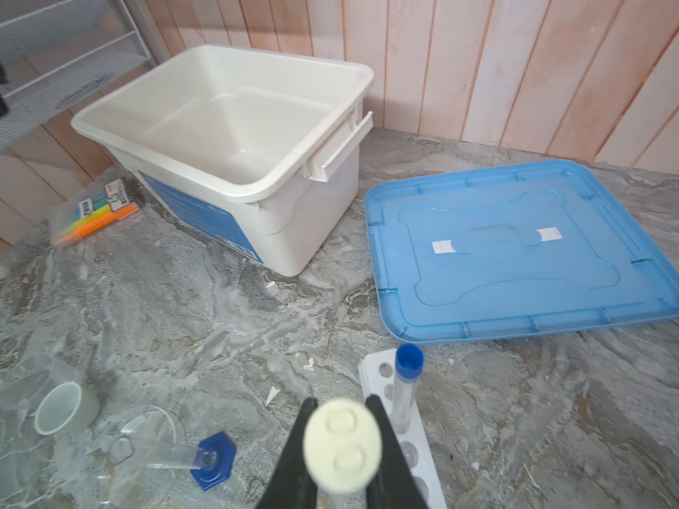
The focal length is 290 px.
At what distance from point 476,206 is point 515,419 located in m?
0.260

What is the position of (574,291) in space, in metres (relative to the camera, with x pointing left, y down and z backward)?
(-0.272, 0.040, -0.330)

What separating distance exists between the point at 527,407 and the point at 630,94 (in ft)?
1.357

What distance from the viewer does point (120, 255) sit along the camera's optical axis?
451mm

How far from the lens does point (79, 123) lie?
0.343 meters

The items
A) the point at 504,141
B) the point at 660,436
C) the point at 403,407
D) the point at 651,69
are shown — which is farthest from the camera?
the point at 504,141

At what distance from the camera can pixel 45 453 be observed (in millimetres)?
304

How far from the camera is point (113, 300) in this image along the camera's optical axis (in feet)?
1.329

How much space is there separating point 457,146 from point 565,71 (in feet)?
0.543

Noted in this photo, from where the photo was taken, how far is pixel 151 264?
0.433m

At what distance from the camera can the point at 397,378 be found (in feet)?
0.543

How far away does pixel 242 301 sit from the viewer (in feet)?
1.246

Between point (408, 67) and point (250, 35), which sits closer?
point (408, 67)

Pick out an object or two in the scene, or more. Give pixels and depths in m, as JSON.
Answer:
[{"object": "blue lid", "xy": [525, 255], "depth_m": 0.362}, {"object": "white rack", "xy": [368, 373], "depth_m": 0.265}]

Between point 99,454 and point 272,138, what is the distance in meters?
0.457

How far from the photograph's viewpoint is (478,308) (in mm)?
332

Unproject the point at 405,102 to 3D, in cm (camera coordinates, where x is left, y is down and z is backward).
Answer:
(-12.0, -26.0, -51.0)

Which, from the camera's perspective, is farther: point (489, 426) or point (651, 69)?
point (651, 69)
